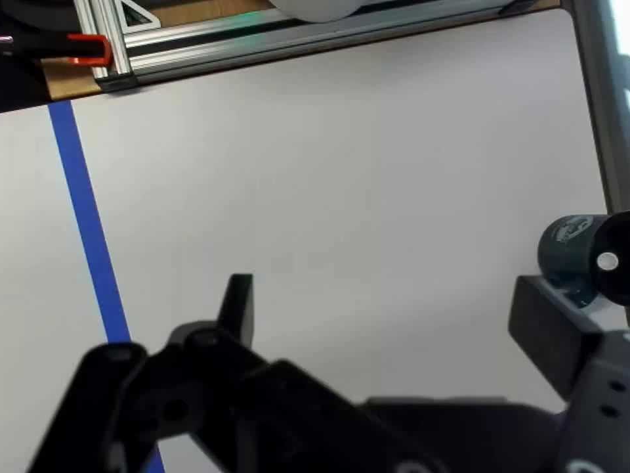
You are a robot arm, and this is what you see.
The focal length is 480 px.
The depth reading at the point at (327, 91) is 0.55 m.
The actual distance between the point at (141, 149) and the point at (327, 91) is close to 0.22 m.
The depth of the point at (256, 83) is 0.54 m.
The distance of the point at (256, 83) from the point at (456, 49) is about 0.24 m.
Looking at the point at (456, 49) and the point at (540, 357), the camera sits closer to the point at (540, 357).
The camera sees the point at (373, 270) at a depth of 0.57 m.
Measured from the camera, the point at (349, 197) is 0.56 m away.
